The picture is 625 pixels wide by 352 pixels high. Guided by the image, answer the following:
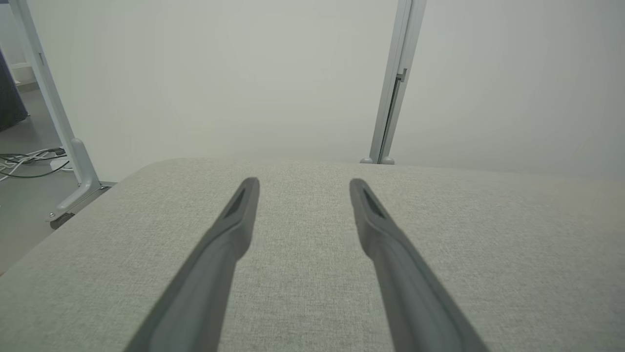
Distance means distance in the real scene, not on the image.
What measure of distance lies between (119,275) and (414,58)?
0.725 m

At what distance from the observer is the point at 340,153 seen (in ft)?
2.472

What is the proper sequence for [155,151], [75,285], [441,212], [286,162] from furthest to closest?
[155,151]
[286,162]
[441,212]
[75,285]

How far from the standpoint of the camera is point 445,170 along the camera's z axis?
42.2cm

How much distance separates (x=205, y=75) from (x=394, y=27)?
51.2 centimetres

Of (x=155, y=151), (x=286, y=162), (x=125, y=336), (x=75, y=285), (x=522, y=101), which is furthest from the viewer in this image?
(x=155, y=151)

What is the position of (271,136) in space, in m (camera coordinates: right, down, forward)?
(-0.121, -0.101, 0.736)

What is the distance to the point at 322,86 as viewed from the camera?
661 millimetres

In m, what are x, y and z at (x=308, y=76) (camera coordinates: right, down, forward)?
(-0.007, -0.251, 0.649)

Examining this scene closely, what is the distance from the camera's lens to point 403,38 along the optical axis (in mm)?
600

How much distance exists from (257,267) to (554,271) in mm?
300

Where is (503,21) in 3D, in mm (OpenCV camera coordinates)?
(477, -367, 570)

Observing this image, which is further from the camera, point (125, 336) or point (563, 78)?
point (563, 78)

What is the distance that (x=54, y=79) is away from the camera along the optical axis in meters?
0.685

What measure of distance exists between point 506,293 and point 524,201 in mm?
195

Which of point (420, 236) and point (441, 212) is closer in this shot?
point (420, 236)

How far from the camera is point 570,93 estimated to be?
2.093 feet

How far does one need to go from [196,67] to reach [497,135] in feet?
2.941

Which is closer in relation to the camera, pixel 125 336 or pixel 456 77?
pixel 125 336

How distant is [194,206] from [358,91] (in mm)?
523

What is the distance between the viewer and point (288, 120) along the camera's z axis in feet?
2.329

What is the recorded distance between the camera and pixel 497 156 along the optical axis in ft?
2.441

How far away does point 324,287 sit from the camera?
8.40 inches
